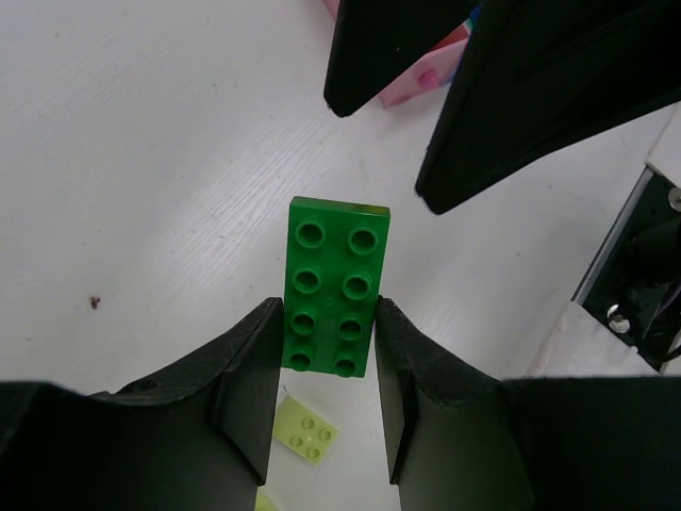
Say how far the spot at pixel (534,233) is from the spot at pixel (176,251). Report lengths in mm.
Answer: Roughly 353 millimeters.
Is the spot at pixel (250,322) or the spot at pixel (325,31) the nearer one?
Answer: The spot at pixel (250,322).
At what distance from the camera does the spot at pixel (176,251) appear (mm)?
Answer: Roughly 352 millimeters.
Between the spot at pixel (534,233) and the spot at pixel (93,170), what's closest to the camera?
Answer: The spot at pixel (93,170).
